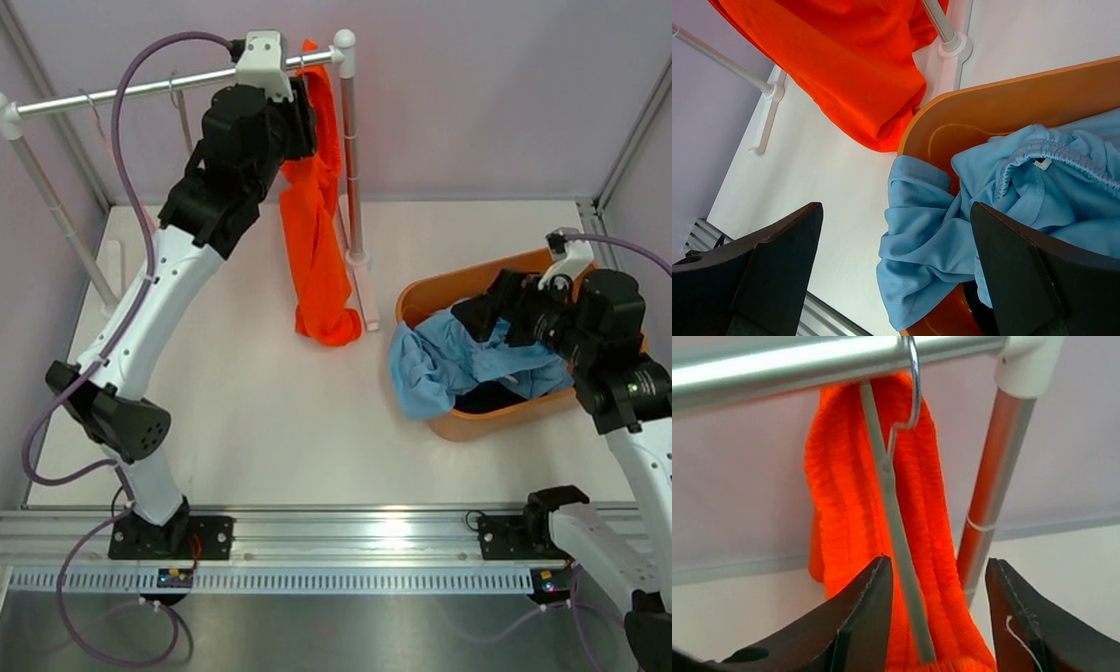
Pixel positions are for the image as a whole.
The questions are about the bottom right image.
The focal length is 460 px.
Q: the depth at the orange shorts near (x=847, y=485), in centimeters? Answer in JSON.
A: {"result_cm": 27.7}
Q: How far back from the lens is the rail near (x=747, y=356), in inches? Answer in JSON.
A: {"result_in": 5.7}
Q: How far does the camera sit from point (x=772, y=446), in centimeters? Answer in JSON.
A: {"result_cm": 50.5}
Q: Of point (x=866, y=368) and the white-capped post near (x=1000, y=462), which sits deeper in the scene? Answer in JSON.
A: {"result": "white-capped post near (x=1000, y=462)"}
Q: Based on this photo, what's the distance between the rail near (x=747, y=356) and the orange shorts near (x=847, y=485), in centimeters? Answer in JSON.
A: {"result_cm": 13.7}
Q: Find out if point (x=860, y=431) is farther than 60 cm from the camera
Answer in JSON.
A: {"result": false}
